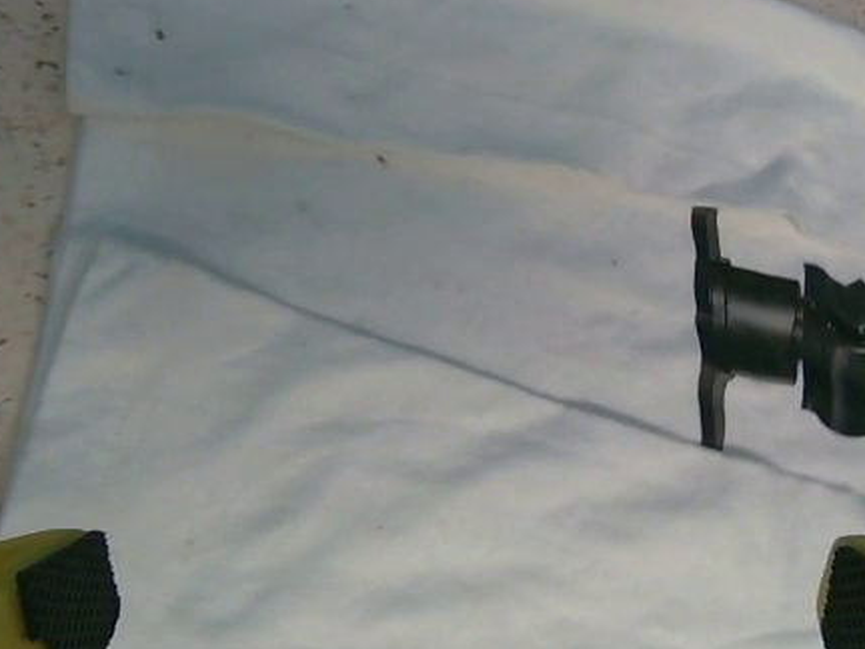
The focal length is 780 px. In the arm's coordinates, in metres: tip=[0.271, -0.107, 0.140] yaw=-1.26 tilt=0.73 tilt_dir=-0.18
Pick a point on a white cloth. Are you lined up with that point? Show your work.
White cloth: at (363, 387)
Spot straight below the gripper: (279, 482)
Offset right in the image ~ 0.023 m
Offset up in the image ~ 0.025 m
Image right, in the arm's axes = (cos(yaw), sin(yaw)) = (cos(-1.26), sin(-1.26)) = (0.306, -0.952)
Image up, in the arm's axes = (-sin(yaw), cos(yaw)) = (0.952, 0.306)
Move = offset right * image right + offset up * image up = 0.023 * (0.306, -0.952) + 0.025 * (0.952, 0.306) = (0.031, -0.014) m
New position = tip + move = (0.271, -0.107) + (0.031, -0.014) = (0.302, -0.121) m
Length of the move = sqrt(0.031**2 + (-0.014)**2) = 0.034 m
Lined up (within 0.02 m)? 0.034 >= 0.02, so no
